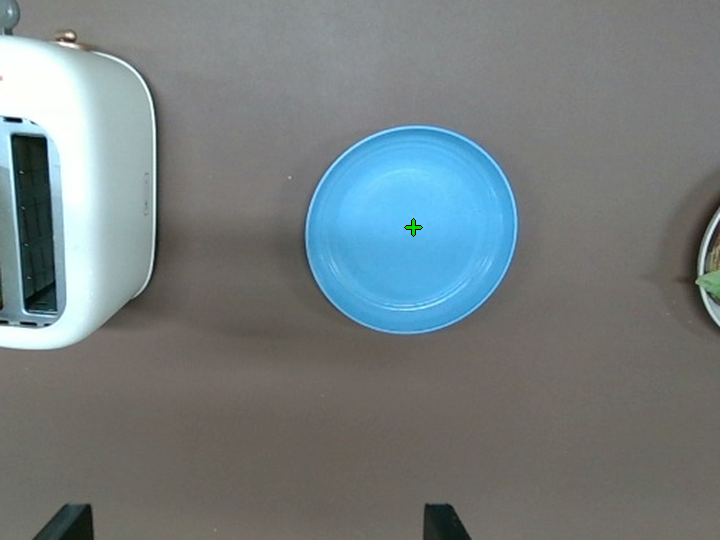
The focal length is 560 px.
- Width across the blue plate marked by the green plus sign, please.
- Roughly 0.199 m.
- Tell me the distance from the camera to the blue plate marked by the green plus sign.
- Roughly 0.542 m.
